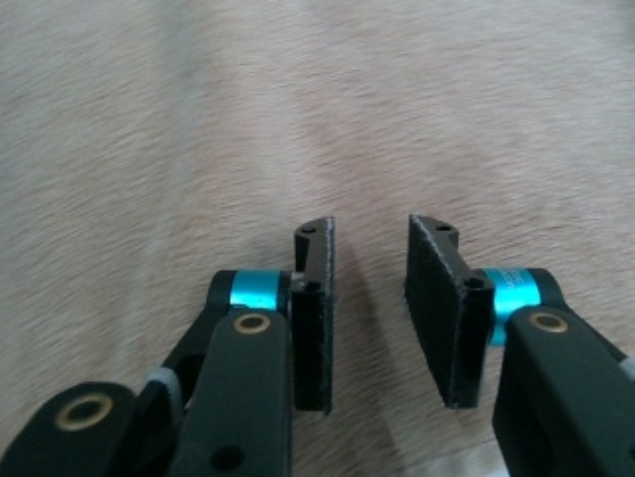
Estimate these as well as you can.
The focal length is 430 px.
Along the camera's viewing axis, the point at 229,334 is 0.067 m out.
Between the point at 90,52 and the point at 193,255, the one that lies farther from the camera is the point at 90,52.
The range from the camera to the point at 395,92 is 0.142 m.
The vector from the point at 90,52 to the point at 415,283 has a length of 0.150 m.
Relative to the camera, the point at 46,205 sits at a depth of 0.137 m.
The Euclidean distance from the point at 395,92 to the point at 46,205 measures 0.118 m.
